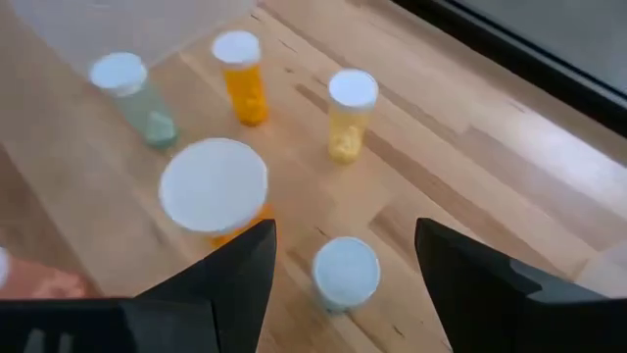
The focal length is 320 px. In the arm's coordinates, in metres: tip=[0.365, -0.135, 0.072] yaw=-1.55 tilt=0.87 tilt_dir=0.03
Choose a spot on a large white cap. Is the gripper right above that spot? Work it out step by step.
Large white cap: at (214, 186)
Spot straight below the gripper: (349, 247)
Offset right in the image ≈ -0.056 m
Offset up in the image ≈ 0.023 m
Image right, in the arm's axes = (cos(yaw), sin(yaw)) = (cos(-1.55), sin(-1.55)) = (0.021, -1.000)
Image up, in the arm's axes = (-sin(yaw), cos(yaw)) = (1.000, 0.021)
Move = offset right · image right + offset up · image up = -0.056 · (0.021, -1.000) + 0.023 · (1.000, 0.021) = (0.022, 0.056) m
New position = tip + move = (0.365, -0.135) + (0.022, 0.056) = (0.387, -0.079) m
Distance to move = √(0.022² + 0.056²) = 0.060 m
Lined up (within 0.02 m)? 0.060 ≥ 0.02, so no
